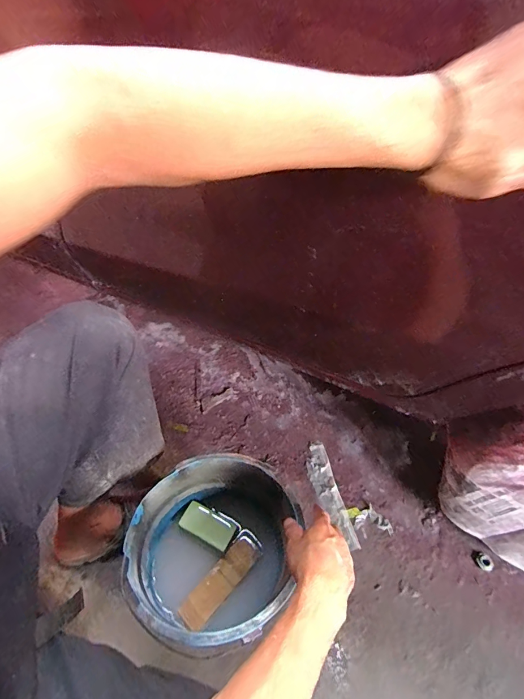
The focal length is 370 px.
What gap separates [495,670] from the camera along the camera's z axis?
649 mm

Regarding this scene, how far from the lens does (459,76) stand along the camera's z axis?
260 millimetres

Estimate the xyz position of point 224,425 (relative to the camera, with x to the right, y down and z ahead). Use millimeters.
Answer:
(-96, 198, 966)

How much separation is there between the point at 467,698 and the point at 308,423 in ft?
1.89

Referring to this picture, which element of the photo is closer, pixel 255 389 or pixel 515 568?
pixel 515 568

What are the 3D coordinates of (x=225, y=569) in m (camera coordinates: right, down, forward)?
(-0.062, 0.373, 0.630)

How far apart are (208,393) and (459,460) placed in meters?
0.62

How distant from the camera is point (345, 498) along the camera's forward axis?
2.797 feet

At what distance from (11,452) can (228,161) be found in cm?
40.2

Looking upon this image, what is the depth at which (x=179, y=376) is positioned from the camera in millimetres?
1067

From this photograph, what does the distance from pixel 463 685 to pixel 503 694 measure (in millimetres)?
68

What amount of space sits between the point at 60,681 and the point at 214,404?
669mm

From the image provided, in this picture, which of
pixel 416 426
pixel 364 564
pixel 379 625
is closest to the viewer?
pixel 379 625

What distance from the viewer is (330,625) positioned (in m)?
0.39

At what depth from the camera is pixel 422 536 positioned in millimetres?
811

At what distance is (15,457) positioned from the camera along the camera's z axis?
428mm

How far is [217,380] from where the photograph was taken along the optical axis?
1.06 metres

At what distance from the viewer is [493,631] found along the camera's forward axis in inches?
27.04

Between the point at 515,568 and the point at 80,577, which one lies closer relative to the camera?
the point at 80,577

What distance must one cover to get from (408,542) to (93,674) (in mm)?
651

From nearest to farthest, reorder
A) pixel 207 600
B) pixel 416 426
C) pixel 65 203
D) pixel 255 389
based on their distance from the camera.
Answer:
pixel 65 203
pixel 207 600
pixel 416 426
pixel 255 389

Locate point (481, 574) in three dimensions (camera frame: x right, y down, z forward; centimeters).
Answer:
(44.8, 45.8, 75.6)

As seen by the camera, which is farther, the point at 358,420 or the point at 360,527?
the point at 358,420
